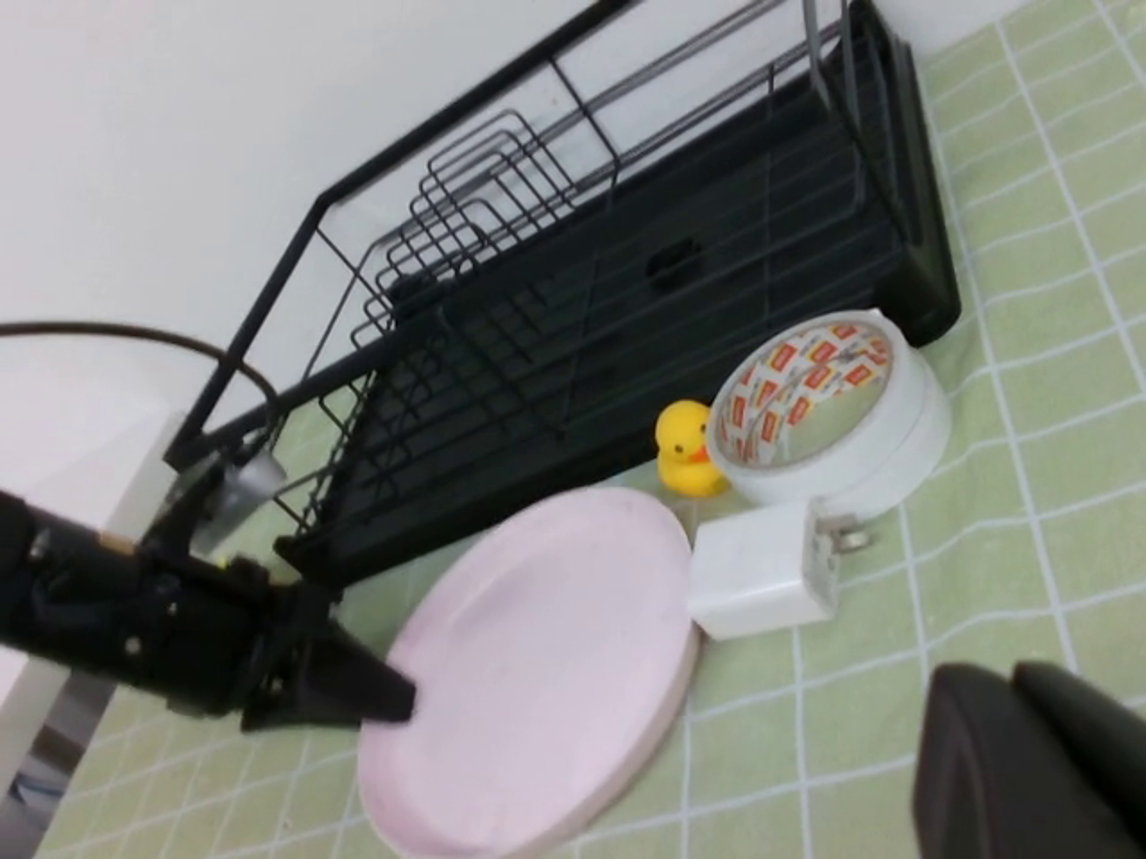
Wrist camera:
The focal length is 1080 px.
Q: Which way does the white tape roll travel if it's shoved inward, toward the photo's middle, left or right?
A: left
Q: Which would be more likely to stick out past the edges of a small coaster if placed on it, the white charger block @ column 765, row 564 or the white tape roll?
A: the white tape roll
Q: If held right in front of the wrist camera, which would block less of the view, the white tape roll or the white charger block @ column 765, row 564?
A: the white charger block
Q: Which is nearer to bumping into the bottom border of the picture: the white tape roll or the white charger block @ column 765, row 564?
A: the white charger block
Q: Were the photo reflected across its horizontal midline, where would the white charger block @ column 765, row 564 end up, right or left?
A: right
